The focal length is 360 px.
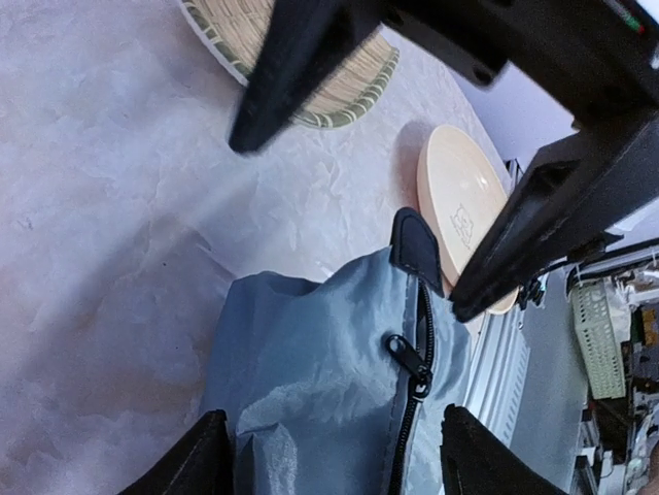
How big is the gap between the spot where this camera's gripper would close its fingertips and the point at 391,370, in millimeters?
24

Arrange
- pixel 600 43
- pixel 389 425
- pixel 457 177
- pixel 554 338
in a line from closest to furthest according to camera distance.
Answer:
1. pixel 600 43
2. pixel 389 425
3. pixel 457 177
4. pixel 554 338

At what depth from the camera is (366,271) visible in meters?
0.114

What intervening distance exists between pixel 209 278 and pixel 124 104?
0.102 metres

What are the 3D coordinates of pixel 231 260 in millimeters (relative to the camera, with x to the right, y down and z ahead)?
(-51, 6, 181)

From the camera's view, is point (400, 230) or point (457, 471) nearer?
point (457, 471)

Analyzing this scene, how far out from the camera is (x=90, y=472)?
10.6cm

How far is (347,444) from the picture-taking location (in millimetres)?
90

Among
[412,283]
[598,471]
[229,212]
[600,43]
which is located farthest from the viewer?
[598,471]

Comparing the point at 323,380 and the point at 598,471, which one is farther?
the point at 598,471

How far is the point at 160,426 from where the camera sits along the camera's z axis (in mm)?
134

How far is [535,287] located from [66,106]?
573mm

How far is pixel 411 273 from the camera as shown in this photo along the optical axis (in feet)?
0.403

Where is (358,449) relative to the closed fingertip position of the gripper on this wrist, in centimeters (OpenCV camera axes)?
(0.7, 0.5, -0.4)

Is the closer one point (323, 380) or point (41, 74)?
point (323, 380)

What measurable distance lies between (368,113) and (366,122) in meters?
0.012

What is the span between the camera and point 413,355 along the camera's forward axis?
0.351ft

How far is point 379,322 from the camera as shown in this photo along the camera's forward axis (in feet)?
0.357

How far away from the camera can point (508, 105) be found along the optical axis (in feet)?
1.809

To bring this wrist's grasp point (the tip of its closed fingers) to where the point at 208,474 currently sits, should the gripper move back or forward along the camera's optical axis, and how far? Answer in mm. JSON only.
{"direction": "back", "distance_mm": 17}

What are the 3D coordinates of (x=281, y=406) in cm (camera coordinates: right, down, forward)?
(-1.3, 4.1, 8.8)

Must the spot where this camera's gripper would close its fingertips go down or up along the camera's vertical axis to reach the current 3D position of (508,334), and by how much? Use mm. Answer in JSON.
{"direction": "down", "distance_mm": 51}

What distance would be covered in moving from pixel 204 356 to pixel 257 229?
0.074 meters

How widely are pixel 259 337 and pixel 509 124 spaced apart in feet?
2.082

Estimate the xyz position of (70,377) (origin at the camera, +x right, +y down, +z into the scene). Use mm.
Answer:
(-105, 52, 114)

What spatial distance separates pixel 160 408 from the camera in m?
0.137

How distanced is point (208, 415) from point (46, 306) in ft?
0.294
